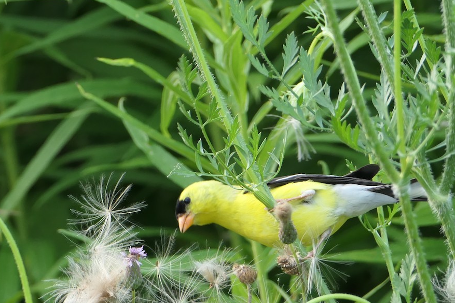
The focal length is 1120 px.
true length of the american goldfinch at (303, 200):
0.13 m
